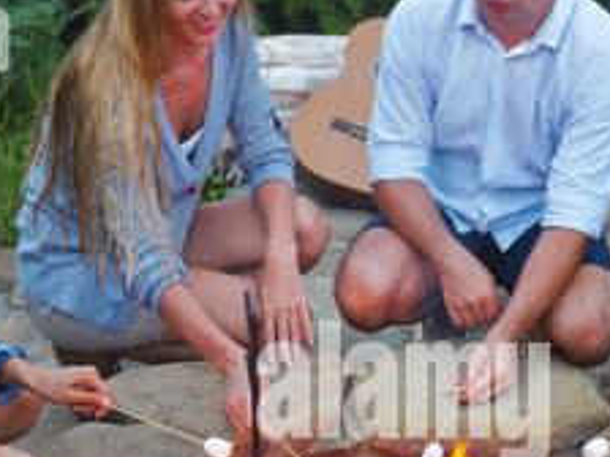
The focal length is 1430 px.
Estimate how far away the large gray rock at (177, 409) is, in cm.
352.3
